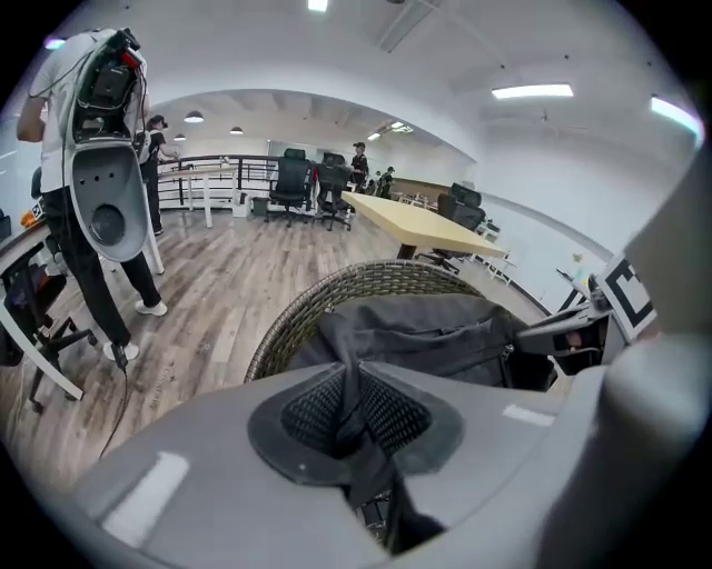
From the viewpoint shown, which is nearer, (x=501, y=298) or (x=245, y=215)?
(x=501, y=298)

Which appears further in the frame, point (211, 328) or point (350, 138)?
point (350, 138)

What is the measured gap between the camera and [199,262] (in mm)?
1209

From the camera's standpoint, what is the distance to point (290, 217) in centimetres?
267.7

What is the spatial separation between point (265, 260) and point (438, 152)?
5.648m

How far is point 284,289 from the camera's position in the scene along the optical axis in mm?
1214

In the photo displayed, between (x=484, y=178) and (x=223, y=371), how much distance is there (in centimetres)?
522.4

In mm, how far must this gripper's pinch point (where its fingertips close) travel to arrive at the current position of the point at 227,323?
1046

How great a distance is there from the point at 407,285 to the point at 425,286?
42 mm

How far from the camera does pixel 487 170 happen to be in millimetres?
2791

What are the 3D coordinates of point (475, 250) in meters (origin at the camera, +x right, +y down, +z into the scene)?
(0.445, -0.108, 0.508)

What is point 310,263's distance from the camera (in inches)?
63.36

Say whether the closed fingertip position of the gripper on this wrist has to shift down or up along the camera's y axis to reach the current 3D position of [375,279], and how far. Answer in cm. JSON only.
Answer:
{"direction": "up", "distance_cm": 5.6}

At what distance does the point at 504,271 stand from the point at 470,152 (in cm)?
276.3

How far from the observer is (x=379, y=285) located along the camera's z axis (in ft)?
1.068

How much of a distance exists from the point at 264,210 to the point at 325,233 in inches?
48.70

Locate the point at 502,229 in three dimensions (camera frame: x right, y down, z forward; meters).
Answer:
(3.290, -1.115, 2.798)

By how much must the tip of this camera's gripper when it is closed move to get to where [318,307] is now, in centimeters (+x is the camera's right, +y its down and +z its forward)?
(-5.9, -1.0, 15.9)

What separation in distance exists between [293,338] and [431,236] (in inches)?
15.70

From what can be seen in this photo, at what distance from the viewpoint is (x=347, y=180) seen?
2085mm

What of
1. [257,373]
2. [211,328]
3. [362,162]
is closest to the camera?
[257,373]

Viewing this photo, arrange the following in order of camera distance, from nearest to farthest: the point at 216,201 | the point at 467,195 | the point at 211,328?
the point at 211,328 → the point at 467,195 → the point at 216,201

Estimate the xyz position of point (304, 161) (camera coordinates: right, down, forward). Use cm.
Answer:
(-72.0, -190.0, 228.8)

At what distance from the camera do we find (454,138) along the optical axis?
254.2 centimetres

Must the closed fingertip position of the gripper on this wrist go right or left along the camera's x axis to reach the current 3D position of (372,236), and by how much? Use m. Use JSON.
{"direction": "right", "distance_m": 0.381}

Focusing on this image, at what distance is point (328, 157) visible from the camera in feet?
6.274
